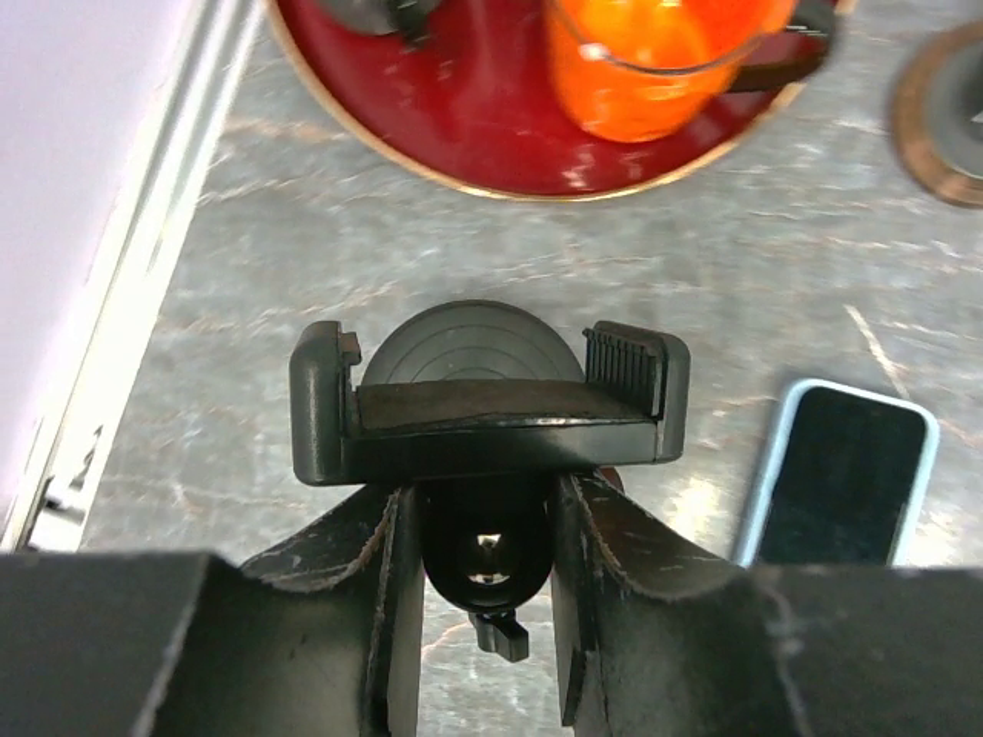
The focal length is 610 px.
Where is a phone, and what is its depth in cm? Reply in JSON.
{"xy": [837, 495], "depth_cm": 29.9}
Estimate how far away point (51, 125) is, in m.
0.31
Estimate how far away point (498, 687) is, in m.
0.06
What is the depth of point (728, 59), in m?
0.23
